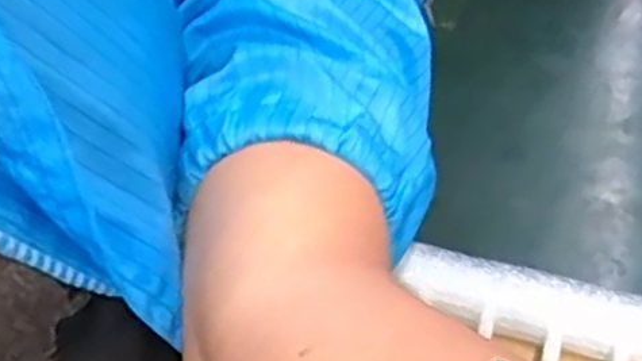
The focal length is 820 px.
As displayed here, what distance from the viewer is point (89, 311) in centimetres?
22.2

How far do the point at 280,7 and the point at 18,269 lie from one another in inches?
4.56

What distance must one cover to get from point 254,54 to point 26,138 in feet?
0.285

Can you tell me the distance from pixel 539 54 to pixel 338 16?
25.6 centimetres

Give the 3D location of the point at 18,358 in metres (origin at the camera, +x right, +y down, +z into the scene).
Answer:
(-0.070, 0.042, 0.212)

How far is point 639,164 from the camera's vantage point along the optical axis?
1.433ft

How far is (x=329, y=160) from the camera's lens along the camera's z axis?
22.7 centimetres

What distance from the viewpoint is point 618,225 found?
41.9 cm

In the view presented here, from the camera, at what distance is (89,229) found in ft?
0.649

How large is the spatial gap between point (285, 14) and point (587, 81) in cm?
26.6

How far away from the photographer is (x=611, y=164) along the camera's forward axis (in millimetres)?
439

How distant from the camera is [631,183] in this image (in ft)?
1.415

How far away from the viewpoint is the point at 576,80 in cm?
47.3

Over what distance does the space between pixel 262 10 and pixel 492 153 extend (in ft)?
0.776

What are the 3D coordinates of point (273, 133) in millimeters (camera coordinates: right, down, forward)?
(-12, -13, 231)

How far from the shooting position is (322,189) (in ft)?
0.715

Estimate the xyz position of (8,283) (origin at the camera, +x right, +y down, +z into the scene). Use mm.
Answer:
(-69, 23, 202)
